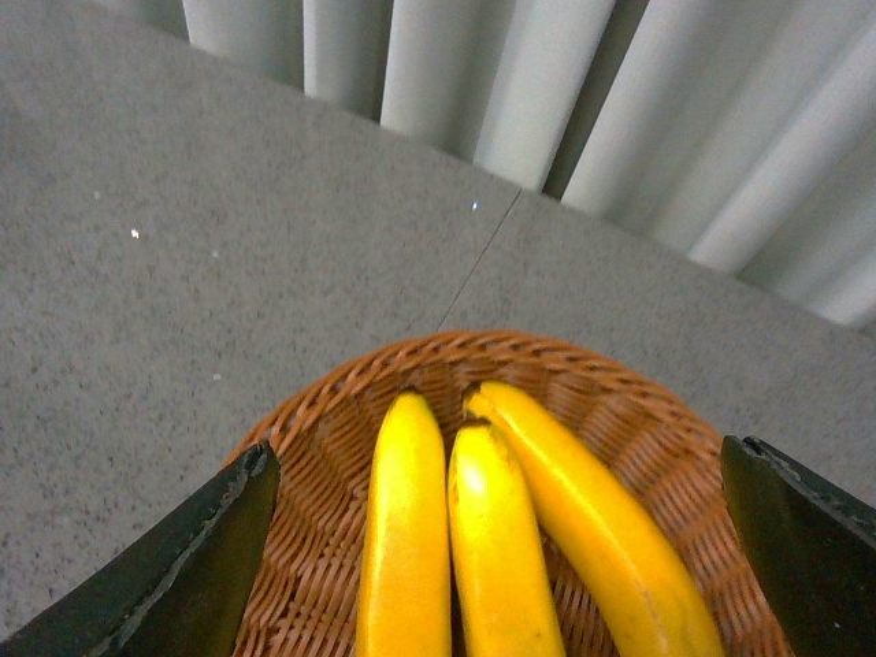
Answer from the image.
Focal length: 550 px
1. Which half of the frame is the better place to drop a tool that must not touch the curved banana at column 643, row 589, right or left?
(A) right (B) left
B
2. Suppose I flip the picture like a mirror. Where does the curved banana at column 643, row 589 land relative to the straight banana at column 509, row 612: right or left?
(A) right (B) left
B
